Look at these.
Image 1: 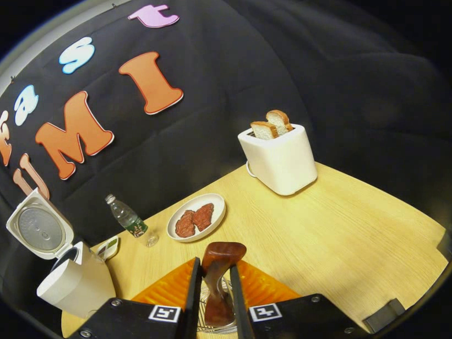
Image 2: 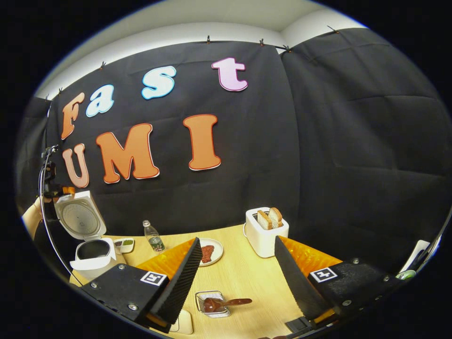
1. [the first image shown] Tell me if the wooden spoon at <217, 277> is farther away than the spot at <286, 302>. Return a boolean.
True
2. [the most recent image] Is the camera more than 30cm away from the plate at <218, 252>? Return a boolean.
True
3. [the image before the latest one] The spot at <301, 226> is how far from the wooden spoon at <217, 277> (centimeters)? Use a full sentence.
distance from the wooden spoon at <217, 277> to the spot at <301, 226> is roughly 24.3cm
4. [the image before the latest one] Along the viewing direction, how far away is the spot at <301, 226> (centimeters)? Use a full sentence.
The camera is separated from the spot at <301, 226> by 30.1cm.
